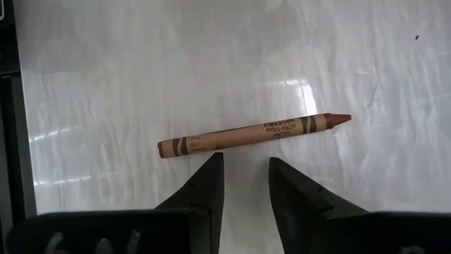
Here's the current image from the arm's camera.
[INFO] Euclidean distance to the brown crayon near column 254, row 134 from fingertips (m): 0.016
